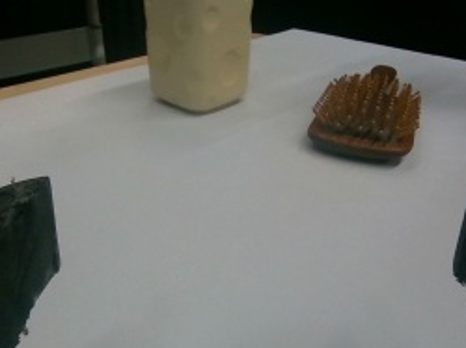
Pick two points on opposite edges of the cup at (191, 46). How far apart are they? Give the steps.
Actual size ~ 9.7 cm
Opposite edges: (148, 46), (248, 46)
Size in pixels = 248 - 148 = 100 px
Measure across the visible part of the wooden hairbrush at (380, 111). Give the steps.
Actual size ~ 8.6 cm
Opposite edges: (316, 105), (418, 116)
Size in pixels = sqrt((418 - 316)**2 + (116 - 105)**2) = 103 px
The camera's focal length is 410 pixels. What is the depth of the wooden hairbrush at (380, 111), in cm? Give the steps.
Distance from the camera = focal length * actual size / size in pixels = 410 * 8.6 / 103 = 34.2 cm
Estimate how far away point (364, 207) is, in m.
0.266
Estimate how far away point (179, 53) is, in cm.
36.6
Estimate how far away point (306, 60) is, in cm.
56.3
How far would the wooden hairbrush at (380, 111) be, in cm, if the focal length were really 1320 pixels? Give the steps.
Distance from the camera = focal length * actual size / size in pixels = 1320 * 8.6 / 103 = 110.2 cm
